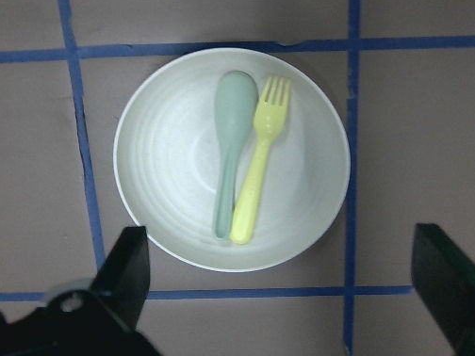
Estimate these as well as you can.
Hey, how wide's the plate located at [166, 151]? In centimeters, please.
20.0 cm

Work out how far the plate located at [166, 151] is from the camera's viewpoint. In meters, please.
0.393 m

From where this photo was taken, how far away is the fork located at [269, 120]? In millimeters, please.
368 mm

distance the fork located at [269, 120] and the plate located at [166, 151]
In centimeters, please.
9.8 cm

